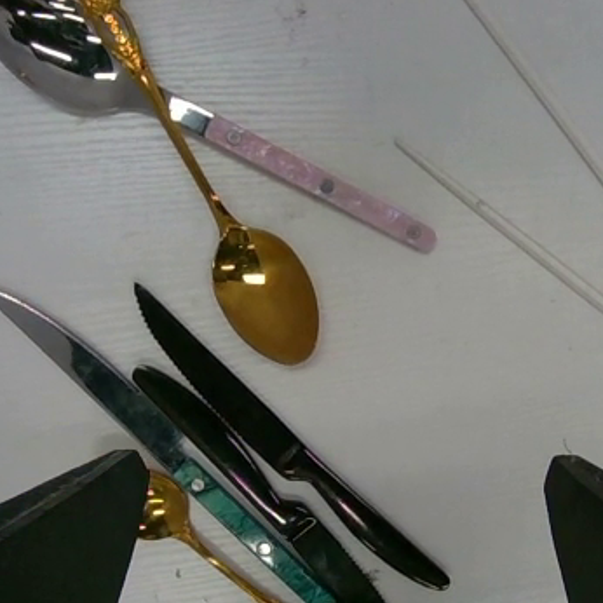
[INFO] the silver knife @ (x=89, y=380) offset from gripper (L/R): 12 cm to the left
[INFO] the silver spoon @ (x=54, y=49) offset from gripper (L/R): 12 cm to the left
[INFO] the silver knife @ (x=89, y=380) depth along approach from the fingertips: 12 cm
[INFO] tool tip to the silver spoon @ (x=54, y=49) along axis: 20 cm
